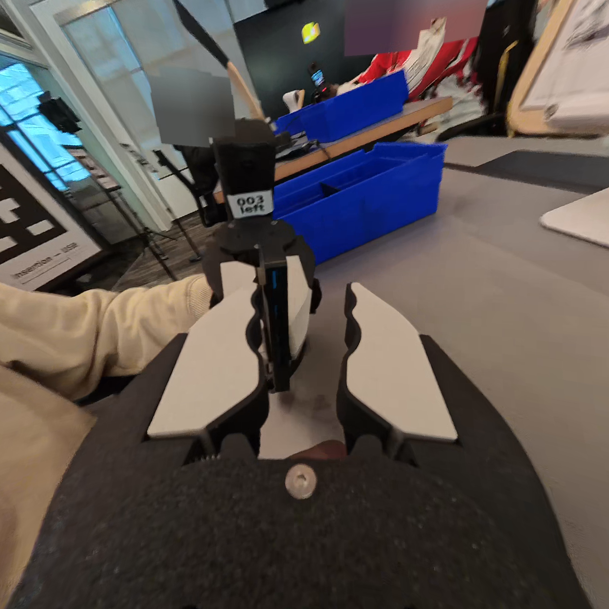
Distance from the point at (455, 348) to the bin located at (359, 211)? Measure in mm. ~253 millimetres
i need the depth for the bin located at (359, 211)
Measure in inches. ~15.7 inches
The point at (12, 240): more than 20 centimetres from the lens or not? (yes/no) yes
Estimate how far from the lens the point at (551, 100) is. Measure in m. ~0.262 metres
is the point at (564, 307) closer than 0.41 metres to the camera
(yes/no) yes
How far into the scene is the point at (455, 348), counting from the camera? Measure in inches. ~9.3 inches
